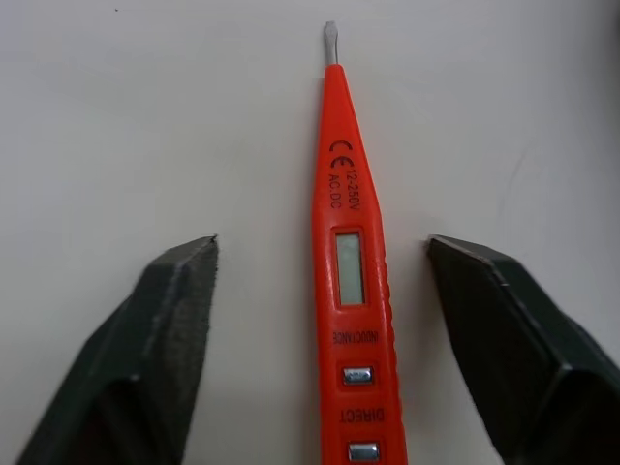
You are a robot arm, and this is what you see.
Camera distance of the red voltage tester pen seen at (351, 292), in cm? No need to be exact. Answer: 9
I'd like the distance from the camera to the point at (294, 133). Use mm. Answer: 110
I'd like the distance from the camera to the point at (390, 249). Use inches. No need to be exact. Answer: 4
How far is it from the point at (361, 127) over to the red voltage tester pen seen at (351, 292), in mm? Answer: 48
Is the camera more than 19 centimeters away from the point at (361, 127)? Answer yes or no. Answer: No
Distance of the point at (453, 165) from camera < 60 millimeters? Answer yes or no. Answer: No
